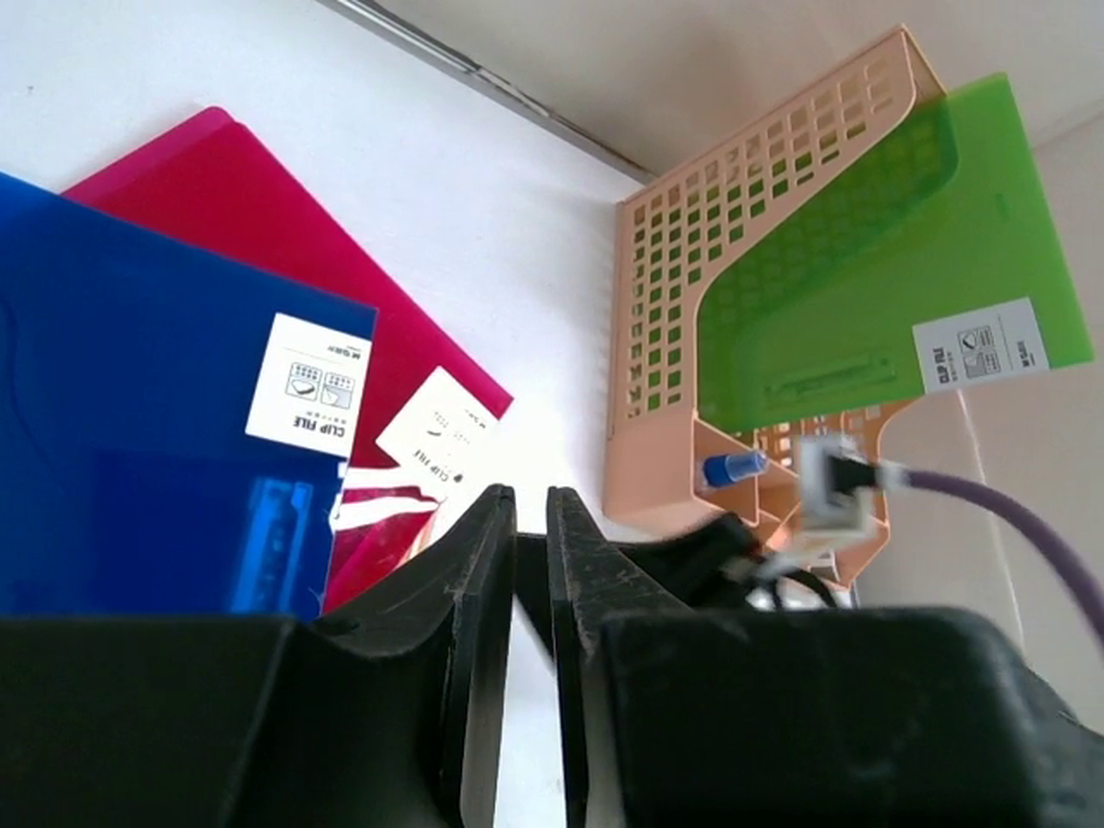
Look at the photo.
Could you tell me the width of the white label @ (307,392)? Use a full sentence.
The white label @ (307,392) has a width of 5.3 centimeters.
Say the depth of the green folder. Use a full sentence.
The distance from the camera to the green folder comes out to 48.1 centimeters.
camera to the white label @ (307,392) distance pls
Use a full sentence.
The camera is separated from the white label @ (307,392) by 35.3 centimeters.
